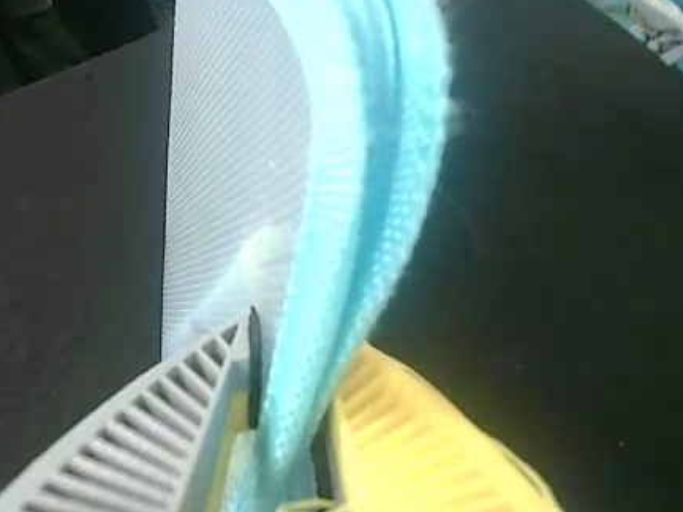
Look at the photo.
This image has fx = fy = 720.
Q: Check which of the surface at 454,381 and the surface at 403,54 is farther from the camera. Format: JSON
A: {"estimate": "surface at 454,381"}
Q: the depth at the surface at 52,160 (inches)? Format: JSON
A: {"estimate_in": 15.9}
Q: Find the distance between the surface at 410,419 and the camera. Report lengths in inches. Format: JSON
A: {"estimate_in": 4.1}
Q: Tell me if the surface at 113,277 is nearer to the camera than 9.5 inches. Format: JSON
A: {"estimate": false}
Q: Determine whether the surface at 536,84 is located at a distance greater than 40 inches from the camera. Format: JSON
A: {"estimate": false}
